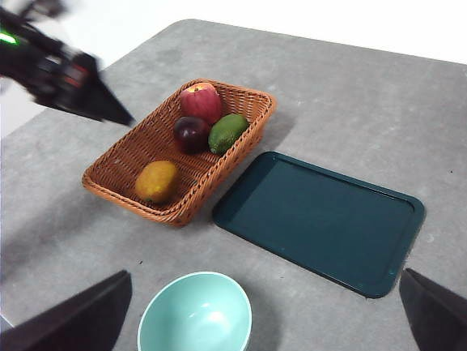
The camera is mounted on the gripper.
[request] Estimate how much forward motion is left before the fingertips draw level with the bowl at (x=195, y=327). I need it in cm. Just the number.
[reply] 23.6
[request] Give me the side offset to the bowl at (x=195, y=327), measured from the fingertips. I need it in cm. Just the number. Positive means right.
[reply] -8.2
[request] How much should the hand move up or down, in its own frame, to line up with the bowl at (x=195, y=327) in cm? Just the number. Count down as positive.
[reply] 22.7
